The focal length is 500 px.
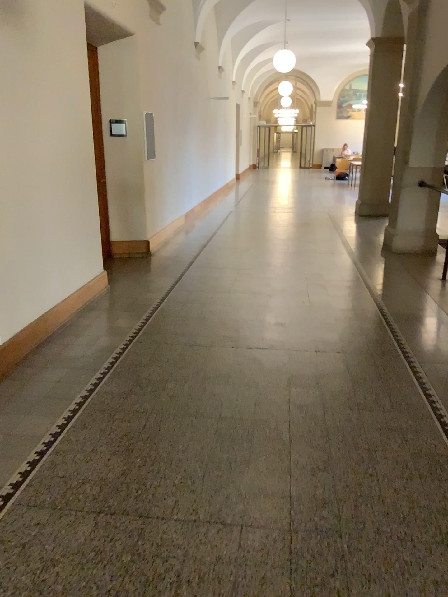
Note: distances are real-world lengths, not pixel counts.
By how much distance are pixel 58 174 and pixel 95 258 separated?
3.64 ft

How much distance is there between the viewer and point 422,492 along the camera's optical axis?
2.22m

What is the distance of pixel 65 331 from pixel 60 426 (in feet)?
4.69

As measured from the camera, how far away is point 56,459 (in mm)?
2459

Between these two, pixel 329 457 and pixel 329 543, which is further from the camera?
pixel 329 457

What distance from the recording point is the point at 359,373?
11.0 feet

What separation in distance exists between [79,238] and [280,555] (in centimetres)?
334

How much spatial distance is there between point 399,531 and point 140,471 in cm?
117

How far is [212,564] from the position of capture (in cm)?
185

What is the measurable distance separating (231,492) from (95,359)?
66.1 inches

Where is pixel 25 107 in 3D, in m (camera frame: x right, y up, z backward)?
(-1.36, 1.27, -3.43)

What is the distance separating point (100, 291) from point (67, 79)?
1940 mm

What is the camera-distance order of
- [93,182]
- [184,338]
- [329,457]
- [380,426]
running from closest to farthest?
[329,457] < [380,426] < [184,338] < [93,182]

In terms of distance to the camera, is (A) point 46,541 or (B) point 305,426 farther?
(B) point 305,426

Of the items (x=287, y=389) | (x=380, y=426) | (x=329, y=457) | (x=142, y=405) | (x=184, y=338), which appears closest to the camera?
(x=329, y=457)

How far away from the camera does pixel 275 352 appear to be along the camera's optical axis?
12.1 ft

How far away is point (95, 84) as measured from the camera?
4824 millimetres

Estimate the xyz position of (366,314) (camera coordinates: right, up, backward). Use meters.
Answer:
(1.25, -0.20, -4.37)

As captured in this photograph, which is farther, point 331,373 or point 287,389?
point 331,373

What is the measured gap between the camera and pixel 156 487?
226cm

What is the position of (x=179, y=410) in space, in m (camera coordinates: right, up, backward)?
(-0.25, -0.69, -2.91)

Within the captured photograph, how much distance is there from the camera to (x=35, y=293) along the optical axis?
3664 millimetres

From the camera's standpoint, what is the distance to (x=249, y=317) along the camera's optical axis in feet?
14.3
